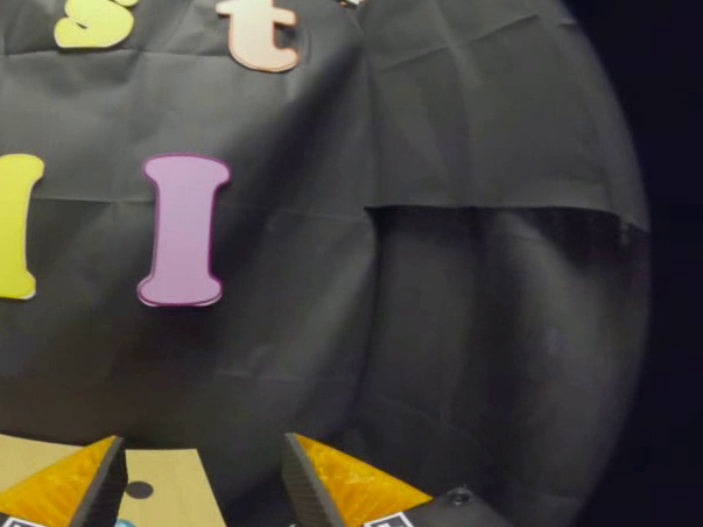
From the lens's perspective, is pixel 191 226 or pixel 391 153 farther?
pixel 391 153

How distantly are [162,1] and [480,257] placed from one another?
3.213 feet

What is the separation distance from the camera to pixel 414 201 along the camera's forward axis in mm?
831

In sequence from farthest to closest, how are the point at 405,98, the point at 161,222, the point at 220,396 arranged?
the point at 405,98 → the point at 220,396 → the point at 161,222

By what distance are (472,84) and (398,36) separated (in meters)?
0.318

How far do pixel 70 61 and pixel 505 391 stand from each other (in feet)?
3.872

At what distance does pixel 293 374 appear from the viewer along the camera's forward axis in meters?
0.793

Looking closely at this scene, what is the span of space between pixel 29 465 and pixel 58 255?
0.506 meters

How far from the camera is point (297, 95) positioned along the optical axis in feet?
2.494

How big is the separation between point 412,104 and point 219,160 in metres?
0.501

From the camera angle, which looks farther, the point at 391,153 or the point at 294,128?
the point at 391,153

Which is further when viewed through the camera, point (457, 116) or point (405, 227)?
point (405, 227)

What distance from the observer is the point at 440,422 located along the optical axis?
748 mm

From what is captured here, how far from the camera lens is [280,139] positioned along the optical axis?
2.426 ft

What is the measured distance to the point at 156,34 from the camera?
59.8 cm

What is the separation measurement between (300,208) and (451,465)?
0.740m

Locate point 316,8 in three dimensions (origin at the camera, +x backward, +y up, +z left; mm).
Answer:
(-824, 823, 4)

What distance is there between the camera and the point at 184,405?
0.657 m

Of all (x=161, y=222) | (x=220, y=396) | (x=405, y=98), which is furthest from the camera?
(x=405, y=98)

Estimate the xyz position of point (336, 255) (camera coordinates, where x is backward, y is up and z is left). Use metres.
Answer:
(-0.855, 0.020, 0.035)

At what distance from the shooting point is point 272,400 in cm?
76.7

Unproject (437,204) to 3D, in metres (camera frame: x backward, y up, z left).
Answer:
(-0.782, 0.141, -0.196)

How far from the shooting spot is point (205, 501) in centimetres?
50.7
